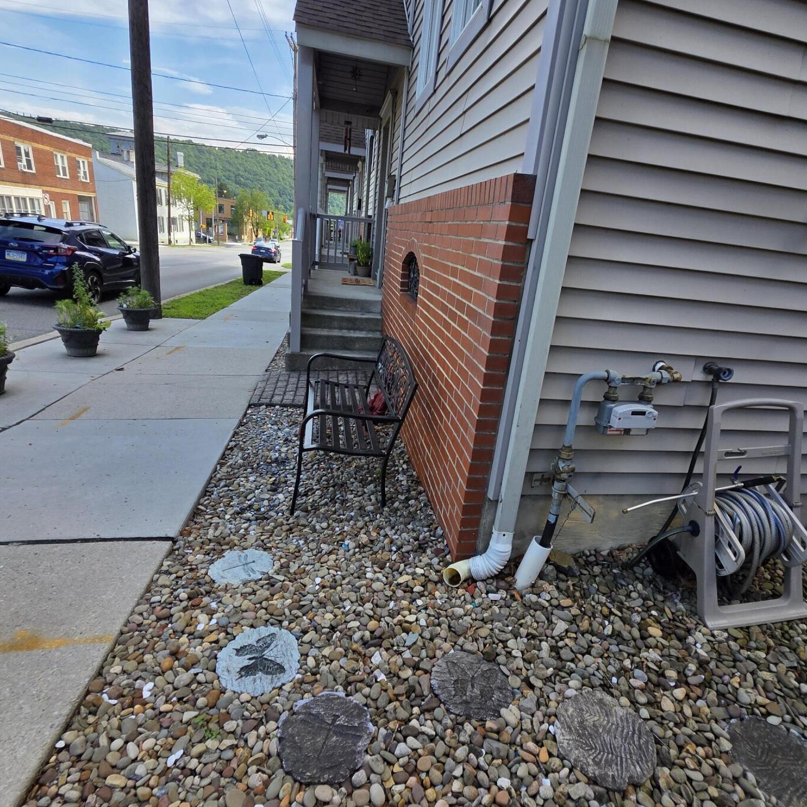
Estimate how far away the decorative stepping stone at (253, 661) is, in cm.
148.2
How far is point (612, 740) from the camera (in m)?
1.33
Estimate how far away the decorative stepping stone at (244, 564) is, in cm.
190.9
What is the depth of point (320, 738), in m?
1.25
